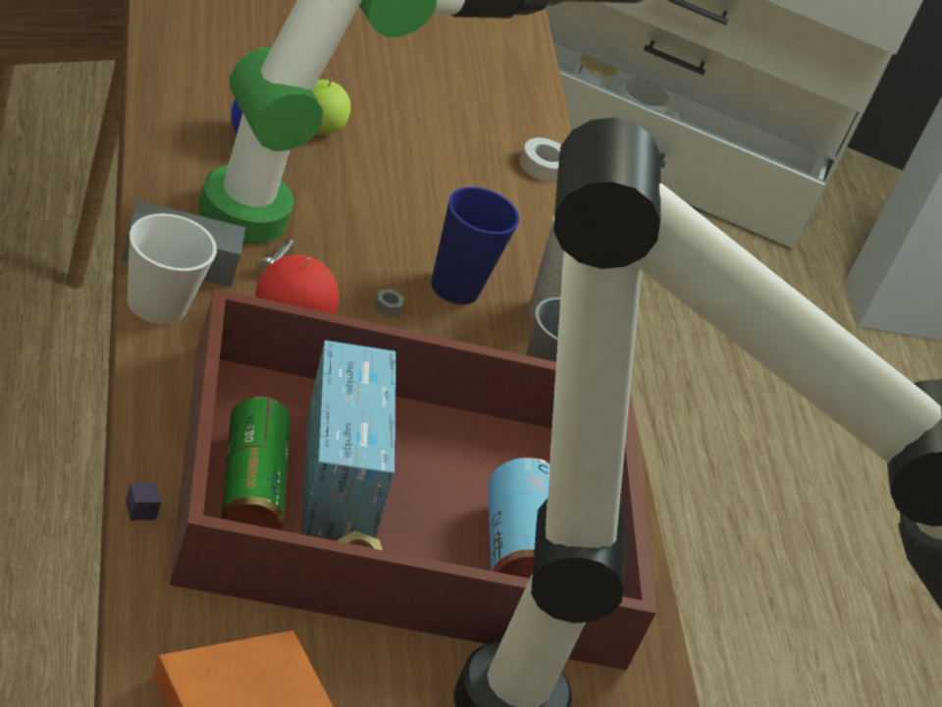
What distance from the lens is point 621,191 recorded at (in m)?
1.413

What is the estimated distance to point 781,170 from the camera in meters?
3.868

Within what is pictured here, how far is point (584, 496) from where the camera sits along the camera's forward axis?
5.249ft

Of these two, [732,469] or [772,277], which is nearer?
[772,277]

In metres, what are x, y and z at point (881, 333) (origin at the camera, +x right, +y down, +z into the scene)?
(0.730, -0.036, 3.850)

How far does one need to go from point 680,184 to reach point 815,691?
114.7 cm

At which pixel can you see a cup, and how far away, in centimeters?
[471,243], 211.8 centimeters

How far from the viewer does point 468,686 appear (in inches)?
69.05

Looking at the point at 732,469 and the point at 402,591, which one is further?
the point at 732,469

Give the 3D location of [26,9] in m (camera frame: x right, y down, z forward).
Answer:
(-0.617, -0.477, 3.004)

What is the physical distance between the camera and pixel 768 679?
10.219ft

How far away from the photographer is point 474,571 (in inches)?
70.63

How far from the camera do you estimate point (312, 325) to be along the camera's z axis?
1.983 m

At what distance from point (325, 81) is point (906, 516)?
957 mm

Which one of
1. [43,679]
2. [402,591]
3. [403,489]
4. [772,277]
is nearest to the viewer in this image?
[772,277]

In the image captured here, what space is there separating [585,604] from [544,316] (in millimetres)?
502

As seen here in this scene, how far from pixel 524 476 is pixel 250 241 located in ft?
1.370

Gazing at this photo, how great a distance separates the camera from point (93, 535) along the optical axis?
294.0 centimetres

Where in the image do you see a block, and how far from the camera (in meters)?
[142, 501], 1.817 meters
